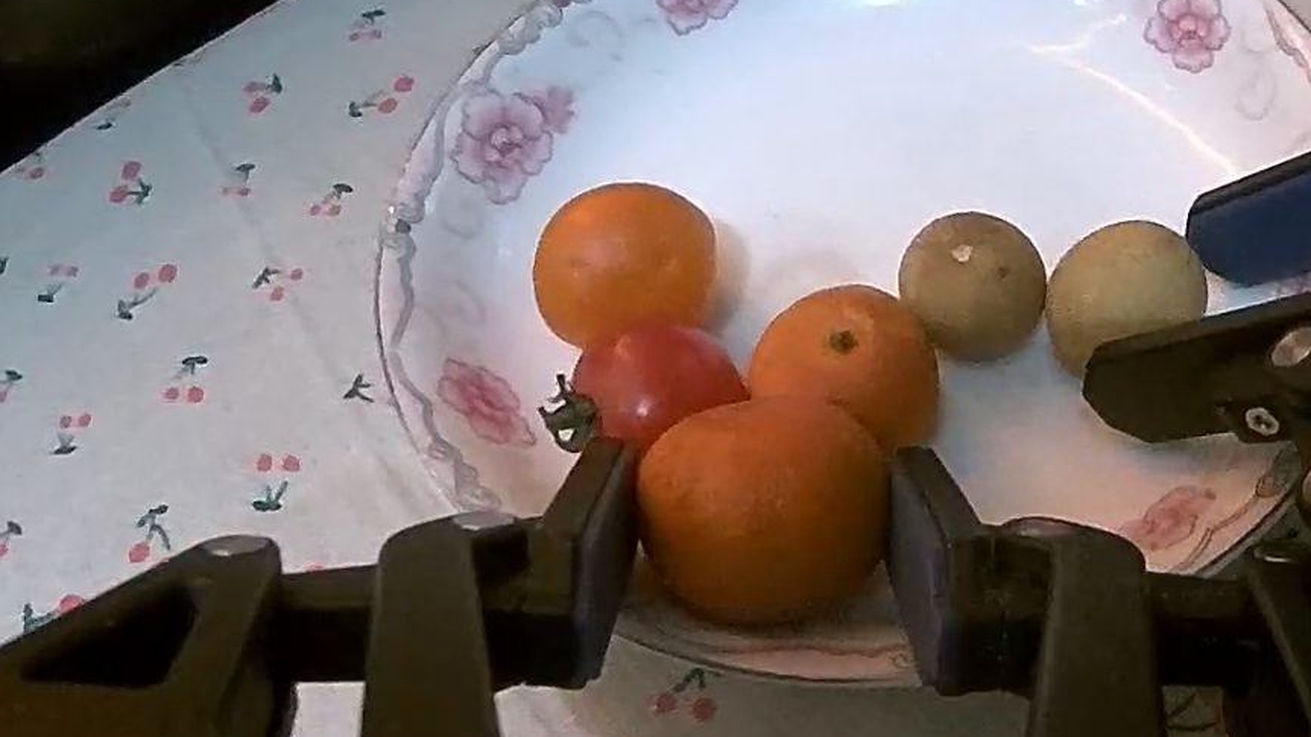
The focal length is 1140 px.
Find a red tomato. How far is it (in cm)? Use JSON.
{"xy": [646, 376], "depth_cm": 17.1}
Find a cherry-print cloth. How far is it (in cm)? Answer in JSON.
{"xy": [114, 362], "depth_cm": 23.1}
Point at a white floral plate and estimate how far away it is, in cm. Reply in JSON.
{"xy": [857, 61], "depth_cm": 24.6}
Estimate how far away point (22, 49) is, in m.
0.345
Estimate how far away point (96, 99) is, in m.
0.360
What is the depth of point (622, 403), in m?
0.169
